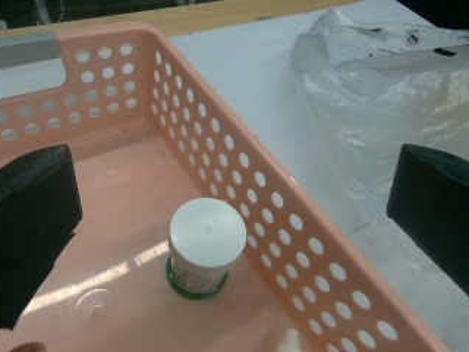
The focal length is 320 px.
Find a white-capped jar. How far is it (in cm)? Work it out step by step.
Pixel: (205, 245)
Edges: (169, 245), (242, 251)
Size in pixels = sqrt((242 - 169)**2 + (251 - 245)**2) = 73 px
Physical size ~ 3.6 cm
Distance = focal length * physical size / size in pixels = 320 * 3.6 / 73 = 15.8 cm
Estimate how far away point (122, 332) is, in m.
0.177
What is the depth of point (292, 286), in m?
0.180
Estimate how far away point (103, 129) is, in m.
0.258
